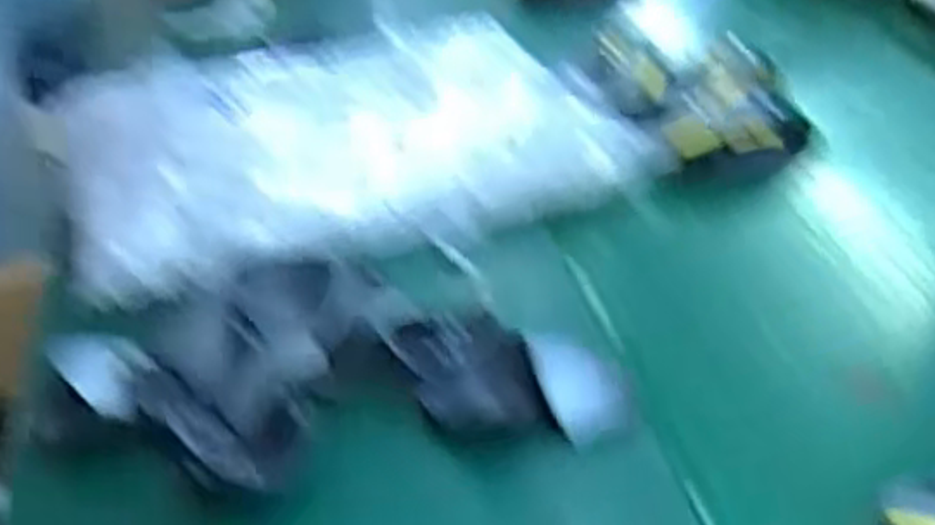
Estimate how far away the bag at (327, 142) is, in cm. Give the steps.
Endpoints: (71, 267), (670, 153)
Physical size ≈ 38.6 cm
Size in the image = √((670 - 71)² + (267 - 153)²) = 610 px
Focal length ≈ 1130 px
Depth = focal length · physical size / size in the image = 1130 · 38.6 / 610 = 71.5 cm
